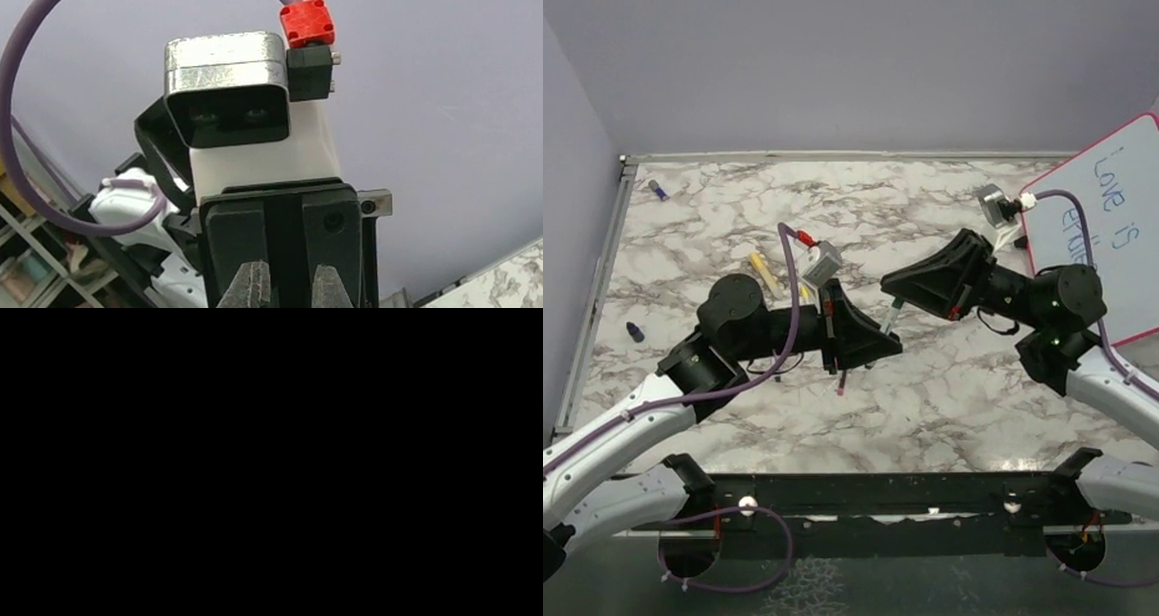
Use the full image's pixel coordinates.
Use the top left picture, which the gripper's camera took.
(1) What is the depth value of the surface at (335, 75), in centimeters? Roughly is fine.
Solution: ~71 cm
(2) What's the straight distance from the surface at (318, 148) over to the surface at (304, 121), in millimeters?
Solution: ~12 mm
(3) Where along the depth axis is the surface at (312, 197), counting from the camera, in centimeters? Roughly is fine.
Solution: ~20 cm
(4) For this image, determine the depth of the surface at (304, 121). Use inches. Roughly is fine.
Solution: ~8 in
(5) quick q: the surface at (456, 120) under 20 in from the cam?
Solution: nope
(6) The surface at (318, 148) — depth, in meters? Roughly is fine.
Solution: ~0.21 m
